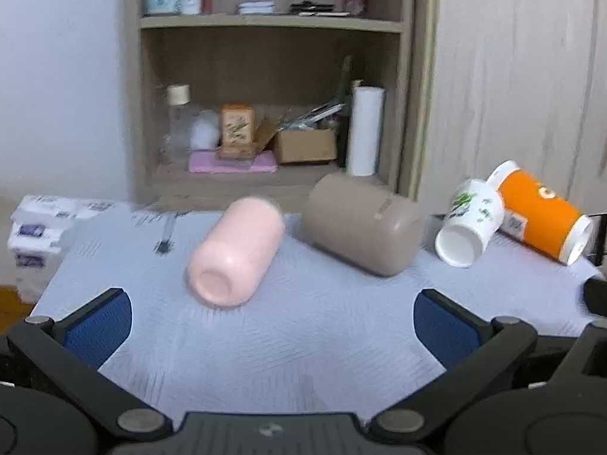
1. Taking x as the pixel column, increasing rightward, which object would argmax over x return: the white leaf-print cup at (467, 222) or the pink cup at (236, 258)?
The white leaf-print cup.
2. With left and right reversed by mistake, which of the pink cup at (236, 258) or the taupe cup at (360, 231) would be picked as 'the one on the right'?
The pink cup.
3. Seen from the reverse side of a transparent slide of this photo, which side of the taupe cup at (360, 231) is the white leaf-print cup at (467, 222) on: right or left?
Left.
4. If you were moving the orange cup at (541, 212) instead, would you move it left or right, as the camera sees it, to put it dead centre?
Left.
